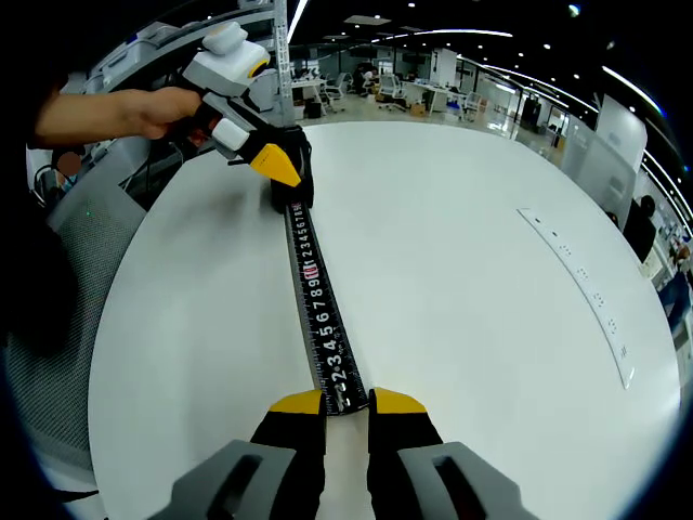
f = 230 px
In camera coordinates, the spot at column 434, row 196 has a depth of 262 millimetres.
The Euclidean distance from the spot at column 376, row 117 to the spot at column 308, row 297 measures 3991 millimetres.
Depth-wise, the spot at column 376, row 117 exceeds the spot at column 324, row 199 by 2845 millimetres.
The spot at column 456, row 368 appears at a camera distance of 133 millimetres.
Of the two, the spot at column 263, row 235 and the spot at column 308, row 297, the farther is the spot at column 263, row 235.
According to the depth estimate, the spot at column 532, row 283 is 173 millimetres from the camera.
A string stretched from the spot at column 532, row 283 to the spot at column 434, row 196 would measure 157 millimetres.
